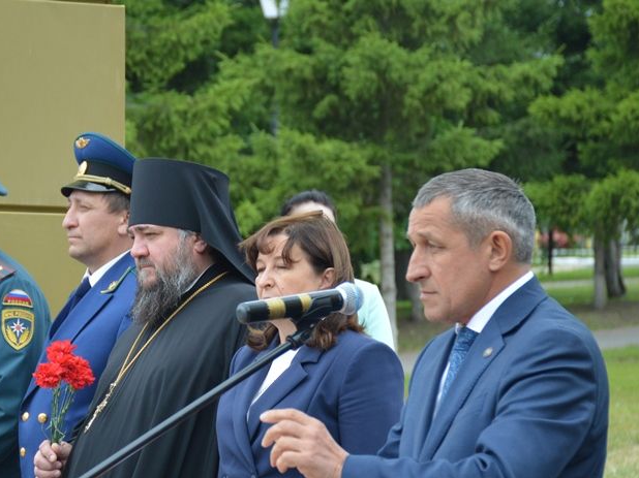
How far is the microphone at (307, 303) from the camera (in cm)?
349.8
